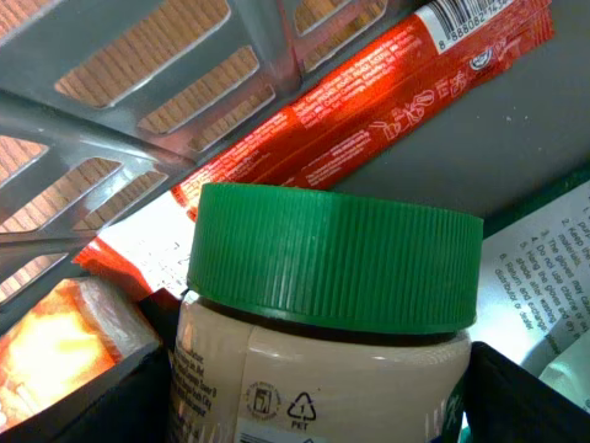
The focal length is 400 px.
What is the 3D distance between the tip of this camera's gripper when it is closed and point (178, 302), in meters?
0.054

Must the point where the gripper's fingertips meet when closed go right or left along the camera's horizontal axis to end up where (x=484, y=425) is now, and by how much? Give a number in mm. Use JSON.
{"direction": "right", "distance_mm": 34}

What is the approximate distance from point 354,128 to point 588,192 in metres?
0.076

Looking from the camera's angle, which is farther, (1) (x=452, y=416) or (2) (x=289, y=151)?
(2) (x=289, y=151)

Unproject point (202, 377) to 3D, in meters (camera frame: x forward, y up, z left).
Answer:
(0.074, -0.028, 0.017)

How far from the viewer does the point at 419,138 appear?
0.418ft

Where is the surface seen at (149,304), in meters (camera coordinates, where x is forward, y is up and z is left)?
(0.130, -0.026, 0.046)

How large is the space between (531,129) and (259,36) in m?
0.096

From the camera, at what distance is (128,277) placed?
123mm

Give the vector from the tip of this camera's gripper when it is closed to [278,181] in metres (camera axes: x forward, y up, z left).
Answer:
(0.029, 0.046, 0.010)

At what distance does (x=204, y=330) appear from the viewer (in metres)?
0.075

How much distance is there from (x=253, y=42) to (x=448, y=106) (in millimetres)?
74

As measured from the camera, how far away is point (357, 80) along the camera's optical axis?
0.112 meters

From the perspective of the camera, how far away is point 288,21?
3.20 inches

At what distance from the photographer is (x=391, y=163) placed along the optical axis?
12.9 centimetres

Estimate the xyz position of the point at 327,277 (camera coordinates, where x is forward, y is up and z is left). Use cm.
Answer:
(6.6, -0.9, -0.6)

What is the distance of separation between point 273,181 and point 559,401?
8.9cm

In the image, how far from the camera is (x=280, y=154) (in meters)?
0.119

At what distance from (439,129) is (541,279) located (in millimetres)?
57

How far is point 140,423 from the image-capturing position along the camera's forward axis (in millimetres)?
82

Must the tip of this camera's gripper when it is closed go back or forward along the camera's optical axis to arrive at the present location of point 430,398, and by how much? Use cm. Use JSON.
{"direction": "back", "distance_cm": 2.4}

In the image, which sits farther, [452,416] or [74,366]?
[74,366]

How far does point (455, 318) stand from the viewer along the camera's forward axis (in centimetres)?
7.5

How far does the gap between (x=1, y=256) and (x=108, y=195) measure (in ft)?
0.086

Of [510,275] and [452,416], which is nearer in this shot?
[452,416]
